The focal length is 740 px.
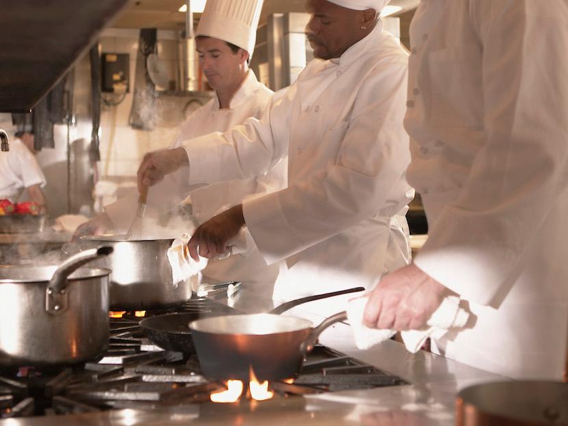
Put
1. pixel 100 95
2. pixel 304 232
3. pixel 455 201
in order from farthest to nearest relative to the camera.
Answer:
pixel 100 95 > pixel 304 232 > pixel 455 201

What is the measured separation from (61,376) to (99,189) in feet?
21.7

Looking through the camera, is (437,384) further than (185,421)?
Yes

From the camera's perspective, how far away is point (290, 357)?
3.29 feet

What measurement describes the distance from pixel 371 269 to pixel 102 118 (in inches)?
232

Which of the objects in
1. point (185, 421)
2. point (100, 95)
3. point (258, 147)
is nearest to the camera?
point (185, 421)

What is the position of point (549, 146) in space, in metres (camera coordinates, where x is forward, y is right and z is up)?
(1.26, 0.44, 0.11)

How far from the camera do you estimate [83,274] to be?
1.34m

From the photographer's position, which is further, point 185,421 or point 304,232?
point 304,232

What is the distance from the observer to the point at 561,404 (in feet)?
2.20

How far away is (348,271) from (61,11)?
1448mm

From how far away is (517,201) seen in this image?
1.24m

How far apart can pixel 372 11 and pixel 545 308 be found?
1076mm

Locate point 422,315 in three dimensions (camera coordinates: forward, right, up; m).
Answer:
(1.18, 0.22, -0.16)

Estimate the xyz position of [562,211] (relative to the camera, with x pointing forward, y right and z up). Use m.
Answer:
(1.43, 0.52, 0.00)

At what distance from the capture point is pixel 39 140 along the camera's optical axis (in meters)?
7.22

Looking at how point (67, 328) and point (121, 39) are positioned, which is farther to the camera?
point (121, 39)

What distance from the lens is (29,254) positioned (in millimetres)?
3834

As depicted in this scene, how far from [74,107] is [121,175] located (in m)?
0.84

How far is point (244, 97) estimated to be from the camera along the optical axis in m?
3.07

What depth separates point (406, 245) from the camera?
2.35 m

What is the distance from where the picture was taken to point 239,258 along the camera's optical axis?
2.69 meters

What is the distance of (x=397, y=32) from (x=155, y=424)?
520 cm
